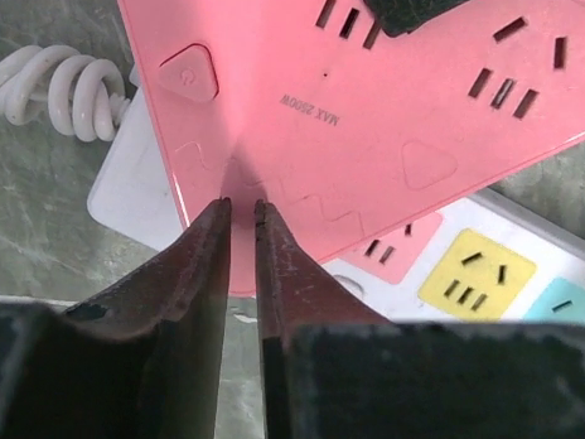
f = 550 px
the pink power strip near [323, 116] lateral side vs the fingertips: right
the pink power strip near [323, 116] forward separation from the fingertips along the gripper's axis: 14 millimetres
